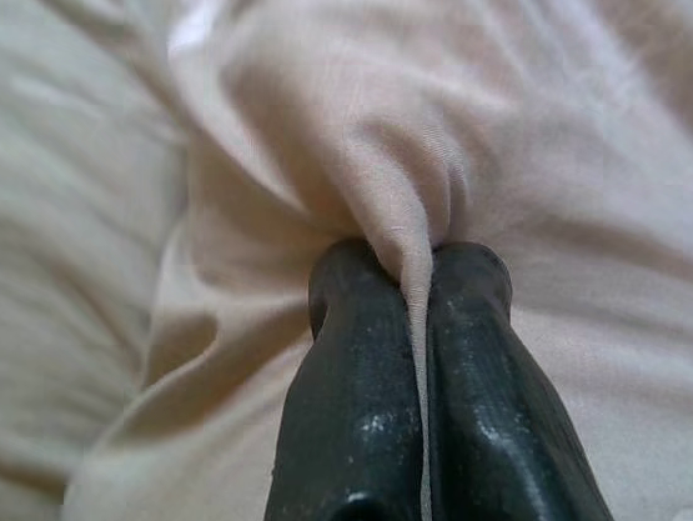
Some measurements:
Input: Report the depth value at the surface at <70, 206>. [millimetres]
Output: 165 millimetres
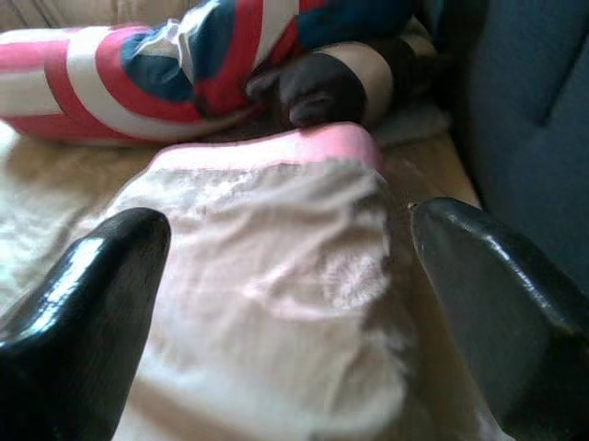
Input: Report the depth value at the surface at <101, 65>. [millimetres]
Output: 621 millimetres
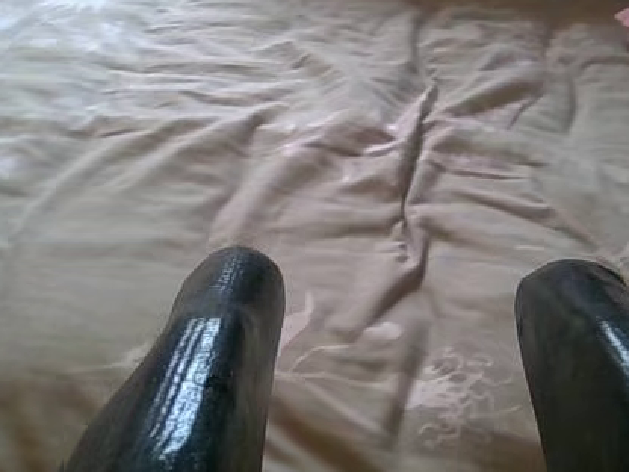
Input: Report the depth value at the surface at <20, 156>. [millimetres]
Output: 509 millimetres
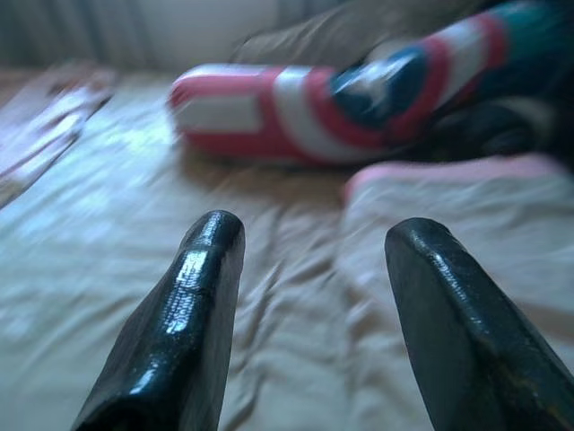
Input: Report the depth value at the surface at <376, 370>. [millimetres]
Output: 345 millimetres
